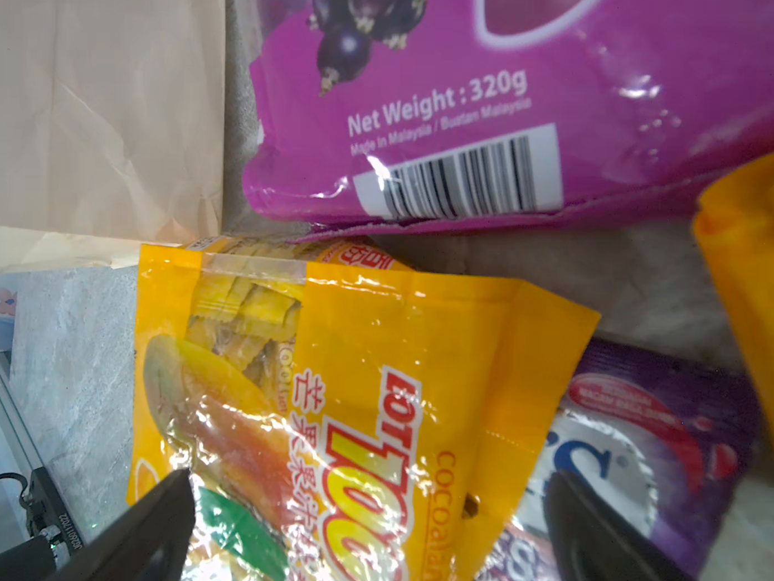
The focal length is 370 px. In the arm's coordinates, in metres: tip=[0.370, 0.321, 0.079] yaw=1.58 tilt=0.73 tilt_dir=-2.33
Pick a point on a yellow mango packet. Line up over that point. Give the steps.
Yellow mango packet: pixel (356, 385)
Where the gripper would land: (394, 478)
Gap right in the picture ≈ -0.011 m
Gap up in the picture ≈ 0.023 m
Picture right, in the arm's axes = (cos(yaw), sin(yaw)) = (cos(1.58), sin(1.58)) = (-0.009, 1.000)
Picture up, in the arm's axes = (-sin(yaw), cos(yaw)) = (-1.000, -0.009)
Move = gap right * picture right + gap up * picture up = -0.011 * (-0.009, 1.000) + 0.023 * (-1.000, -0.009) = (-0.023, -0.011) m
Goal = tip + move = (0.370, 0.321) + (-0.023, -0.011) = (0.347, 0.310) m
Length of the move = sqrt((-0.023)^2 + (-0.011)^2) = 0.025 m
Lined up already (within 0.02 m)? 0.025 >= 0.02, so no
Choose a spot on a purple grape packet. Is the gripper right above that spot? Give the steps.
Purple grape packet: pixel (548, 75)
Where the gripper would land: (394, 478)
Gap right in the picture ≈ 0.041 m
Gap up in the picture ≈ 0.089 m
Picture right, in the arm's axes = (cos(yaw), sin(yaw)) = (cos(1.58), sin(1.58)) = (-0.009, 1.000)
Picture up, in the arm's axes = (-sin(yaw), cos(yaw)) = (-1.000, -0.009)
Move = gap right * picture right + gap up * picture up = 0.041 * (-0.009, 1.000) + 0.089 * (-1.000, -0.009) = (-0.089, 0.040) m
Goal = tip + move = (0.370, 0.321) + (-0.089, 0.040) = (0.281, 0.361) m
Length of the move = sqrt((-0.089)^2 + 0.040^2) = 0.098 m
Lined up (within 0.02 m)? 0.098 >= 0.02, so no
